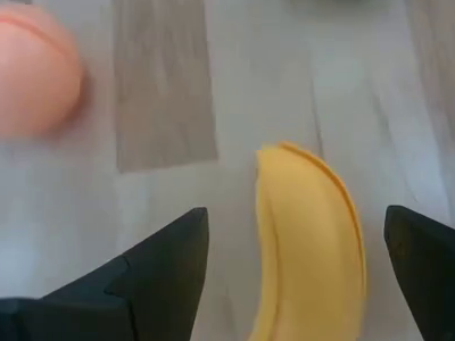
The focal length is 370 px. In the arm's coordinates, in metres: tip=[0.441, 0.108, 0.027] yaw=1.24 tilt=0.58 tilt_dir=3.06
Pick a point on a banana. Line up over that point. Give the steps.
Banana: pixel (311, 308)
Spot straight below the gripper: (300, 220)
Gap right in the picture: about 0.003 m
Gap up in the picture: about -0.027 m
Picture right, in the arm's axes = (cos(yaw), sin(yaw)) = (cos(1.24), sin(1.24)) = (0.325, 0.946)
Picture up, in the arm's axes = (-sin(yaw), cos(yaw)) = (-0.946, 0.325)
Move = gap right * picture right + gap up * picture up = 0.003 * (0.325, 0.946) + (-0.027) * (-0.946, 0.325) = (0.027, -0.006) m
New position = tip + move = (0.441, 0.108) + (0.027, -0.006) = (0.468, 0.102) m
Length of the move = sqrt(0.027^2 + (-0.006)^2) = 0.028 m
Already lined up (within 0.02 m)? 0.028 >= 0.02, so no
